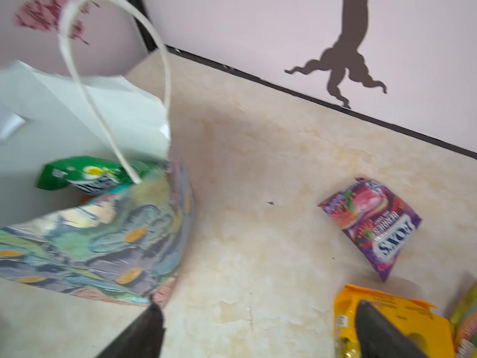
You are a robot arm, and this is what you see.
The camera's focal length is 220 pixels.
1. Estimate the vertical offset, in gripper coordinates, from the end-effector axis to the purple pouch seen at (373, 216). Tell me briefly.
Go 127 millimeters down.
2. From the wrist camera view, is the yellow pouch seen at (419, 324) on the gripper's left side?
no
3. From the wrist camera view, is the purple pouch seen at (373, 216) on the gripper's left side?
no
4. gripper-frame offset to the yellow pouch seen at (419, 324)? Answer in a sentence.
Go 217 millimeters to the right, 197 millimeters down and 122 millimeters forward.
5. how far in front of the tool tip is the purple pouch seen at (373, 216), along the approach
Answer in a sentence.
Along the gripper's pointing direction, the purple pouch seen at (373, 216) lies ahead of the fingertips by 259 millimeters.
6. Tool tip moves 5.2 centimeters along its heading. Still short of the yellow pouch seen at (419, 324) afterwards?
yes
